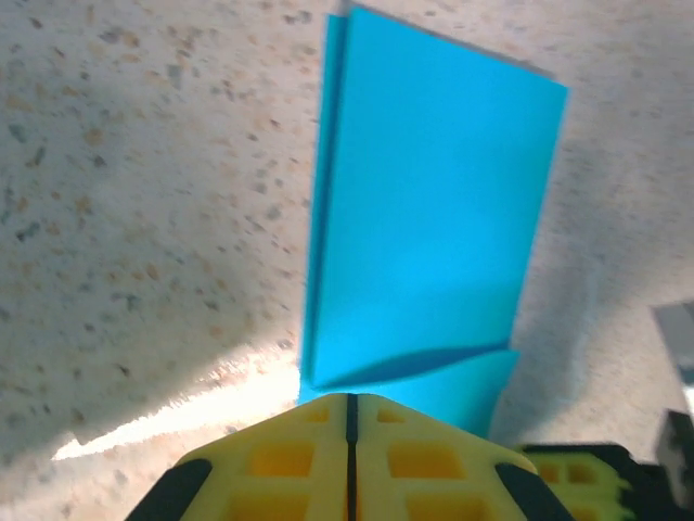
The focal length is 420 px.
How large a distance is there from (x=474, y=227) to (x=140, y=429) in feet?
0.379

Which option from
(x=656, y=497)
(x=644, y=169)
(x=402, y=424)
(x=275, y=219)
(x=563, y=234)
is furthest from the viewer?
(x=644, y=169)

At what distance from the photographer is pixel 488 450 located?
6.6 centimetres

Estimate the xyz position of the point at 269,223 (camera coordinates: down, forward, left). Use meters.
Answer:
(-0.009, 0.102, 0.019)

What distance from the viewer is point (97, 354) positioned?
0.285 ft

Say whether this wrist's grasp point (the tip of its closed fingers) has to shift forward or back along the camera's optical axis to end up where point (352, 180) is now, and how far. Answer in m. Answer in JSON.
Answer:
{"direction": "forward", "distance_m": 0.020}

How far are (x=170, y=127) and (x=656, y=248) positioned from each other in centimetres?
27.3

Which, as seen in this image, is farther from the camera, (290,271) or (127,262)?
(290,271)

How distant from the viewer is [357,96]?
108mm

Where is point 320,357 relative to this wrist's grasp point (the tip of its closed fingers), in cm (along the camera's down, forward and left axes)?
(-0.7, 2.6, 0.9)

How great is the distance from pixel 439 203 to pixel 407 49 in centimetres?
4.6

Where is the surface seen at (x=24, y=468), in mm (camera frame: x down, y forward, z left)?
(42, 84, 65)

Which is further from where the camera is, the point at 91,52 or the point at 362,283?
the point at 362,283

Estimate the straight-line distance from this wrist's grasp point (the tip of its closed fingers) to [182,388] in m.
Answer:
0.041

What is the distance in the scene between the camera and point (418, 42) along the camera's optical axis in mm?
115

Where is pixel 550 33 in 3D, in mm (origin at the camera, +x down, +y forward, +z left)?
(-80, 147, -71)

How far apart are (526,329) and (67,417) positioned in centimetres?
16.6

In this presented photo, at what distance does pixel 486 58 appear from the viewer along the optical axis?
0.429 ft

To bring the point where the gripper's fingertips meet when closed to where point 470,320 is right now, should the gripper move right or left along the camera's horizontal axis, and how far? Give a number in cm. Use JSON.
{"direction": "right", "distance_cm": 4.4}

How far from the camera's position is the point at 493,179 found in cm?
14.6

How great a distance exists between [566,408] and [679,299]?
0.463ft

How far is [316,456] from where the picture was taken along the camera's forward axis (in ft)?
0.216

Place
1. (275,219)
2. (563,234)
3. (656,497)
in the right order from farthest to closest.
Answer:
1. (563,234)
2. (656,497)
3. (275,219)

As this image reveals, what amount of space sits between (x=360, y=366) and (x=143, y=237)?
7.3 cm

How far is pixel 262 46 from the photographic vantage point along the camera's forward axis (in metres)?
0.092

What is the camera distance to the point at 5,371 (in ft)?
0.258

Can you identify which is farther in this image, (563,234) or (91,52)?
(563,234)
